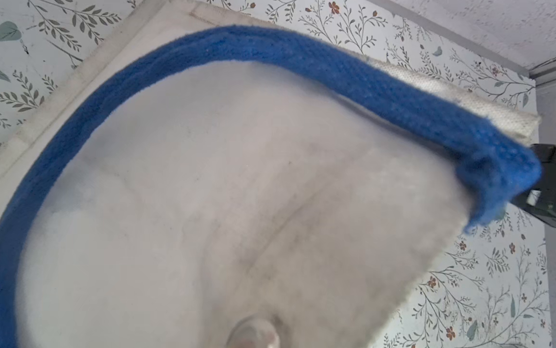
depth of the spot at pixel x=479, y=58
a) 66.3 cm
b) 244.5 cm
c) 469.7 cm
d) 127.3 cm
a
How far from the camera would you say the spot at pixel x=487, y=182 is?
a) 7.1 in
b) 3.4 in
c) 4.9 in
b
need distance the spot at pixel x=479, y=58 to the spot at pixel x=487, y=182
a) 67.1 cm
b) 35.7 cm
a
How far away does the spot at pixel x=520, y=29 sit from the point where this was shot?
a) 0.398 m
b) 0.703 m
b
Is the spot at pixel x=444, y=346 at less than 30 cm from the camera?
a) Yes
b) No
b
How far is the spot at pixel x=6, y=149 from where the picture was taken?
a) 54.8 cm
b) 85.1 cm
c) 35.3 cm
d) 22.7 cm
d
